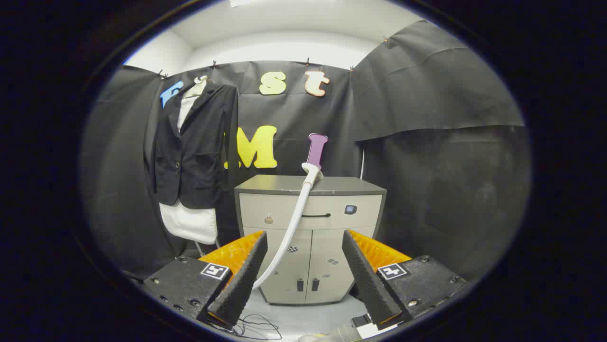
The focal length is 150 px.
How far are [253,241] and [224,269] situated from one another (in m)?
0.056

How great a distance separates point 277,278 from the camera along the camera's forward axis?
1.735ft

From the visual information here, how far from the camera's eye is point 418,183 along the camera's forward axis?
1.733 feet

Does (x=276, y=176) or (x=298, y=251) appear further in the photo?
(x=276, y=176)

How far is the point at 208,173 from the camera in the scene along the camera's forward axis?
490 mm

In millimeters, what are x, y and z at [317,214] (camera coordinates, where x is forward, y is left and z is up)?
(498, -32, -160)

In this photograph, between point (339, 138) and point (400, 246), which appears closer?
point (400, 246)

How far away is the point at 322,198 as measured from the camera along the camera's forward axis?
1.610 ft

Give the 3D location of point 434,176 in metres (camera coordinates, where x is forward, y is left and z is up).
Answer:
(0.445, -0.497, -0.016)

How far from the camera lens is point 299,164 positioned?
3.386 feet

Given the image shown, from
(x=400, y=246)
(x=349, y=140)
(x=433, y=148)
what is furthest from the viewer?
(x=349, y=140)

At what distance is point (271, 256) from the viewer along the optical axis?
50.8 cm

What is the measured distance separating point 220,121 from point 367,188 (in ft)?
2.124

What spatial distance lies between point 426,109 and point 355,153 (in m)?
0.644

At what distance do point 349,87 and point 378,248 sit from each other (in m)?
1.217

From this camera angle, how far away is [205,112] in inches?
18.89

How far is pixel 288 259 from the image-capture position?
519mm
